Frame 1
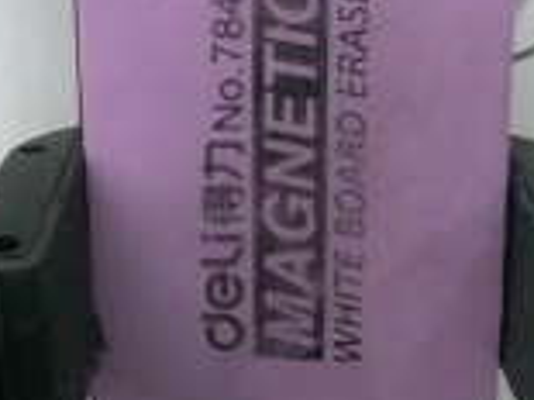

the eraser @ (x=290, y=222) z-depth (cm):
10
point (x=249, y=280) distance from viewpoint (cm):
10
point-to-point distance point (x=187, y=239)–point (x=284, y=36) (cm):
3
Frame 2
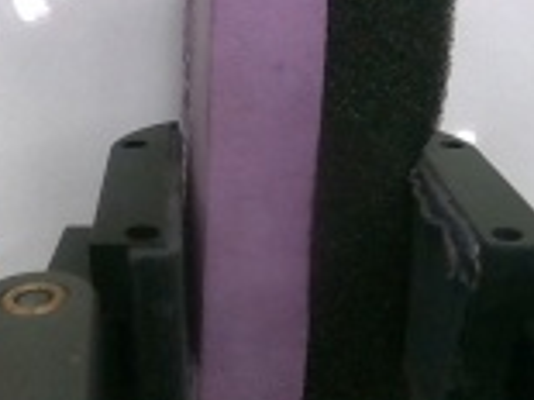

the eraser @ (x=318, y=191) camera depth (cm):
9
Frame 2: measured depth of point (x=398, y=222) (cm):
10
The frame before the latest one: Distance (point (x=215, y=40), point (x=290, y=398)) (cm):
5
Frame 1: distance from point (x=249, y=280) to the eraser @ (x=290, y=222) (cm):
1
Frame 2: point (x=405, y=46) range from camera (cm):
9
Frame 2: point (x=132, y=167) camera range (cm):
10
